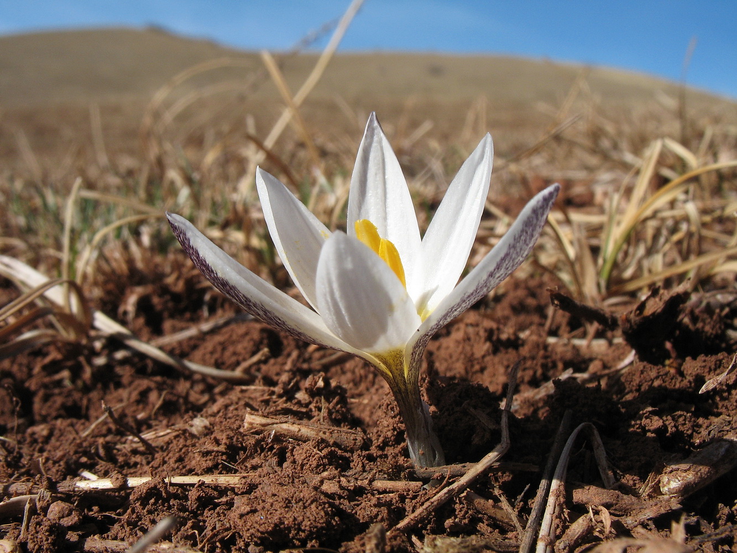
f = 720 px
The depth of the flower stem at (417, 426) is 11.5 cm.
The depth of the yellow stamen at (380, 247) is 11.5 cm.
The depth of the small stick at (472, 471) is 11.2 cm.
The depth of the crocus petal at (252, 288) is 10.2 cm.
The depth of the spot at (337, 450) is 12.1 cm.
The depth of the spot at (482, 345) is 15.7 cm.
